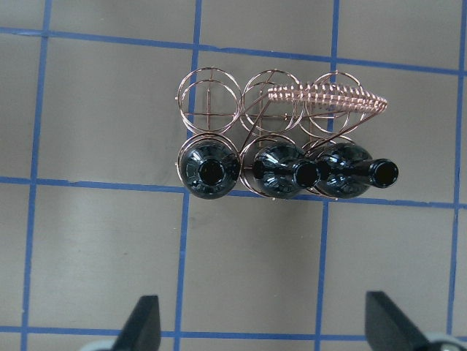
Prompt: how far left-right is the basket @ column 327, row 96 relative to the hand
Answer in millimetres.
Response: 56 mm to the right, roughly.

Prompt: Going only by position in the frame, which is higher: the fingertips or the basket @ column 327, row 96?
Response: In the frame, the basket @ column 327, row 96 appears higher than the fingertips.

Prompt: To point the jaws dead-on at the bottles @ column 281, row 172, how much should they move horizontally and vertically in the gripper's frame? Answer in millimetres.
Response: Shift 39 mm to the right and 42 mm up.

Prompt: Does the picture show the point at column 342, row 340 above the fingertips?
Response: No.

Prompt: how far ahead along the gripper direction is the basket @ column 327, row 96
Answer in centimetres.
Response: Approx. 9.9 cm.

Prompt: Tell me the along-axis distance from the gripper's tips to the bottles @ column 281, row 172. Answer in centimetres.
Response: Something like 22.2 cm.

